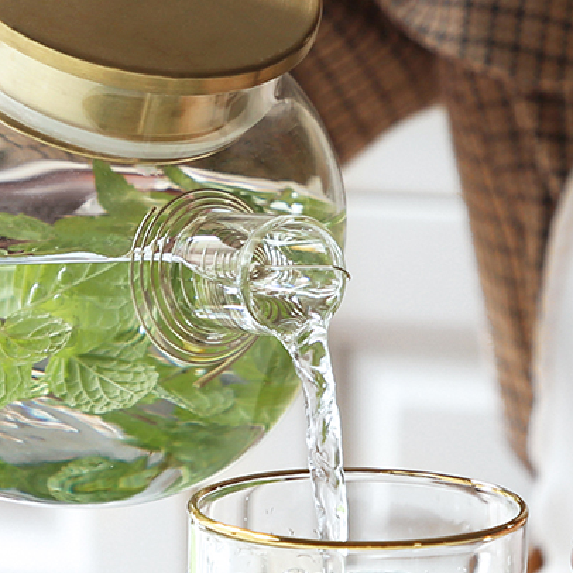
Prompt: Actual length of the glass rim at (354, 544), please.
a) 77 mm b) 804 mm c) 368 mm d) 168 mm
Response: a)

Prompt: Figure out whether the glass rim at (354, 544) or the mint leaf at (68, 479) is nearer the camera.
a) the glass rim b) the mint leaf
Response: a)

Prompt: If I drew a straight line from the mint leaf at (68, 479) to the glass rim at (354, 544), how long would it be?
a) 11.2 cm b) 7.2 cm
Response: a)

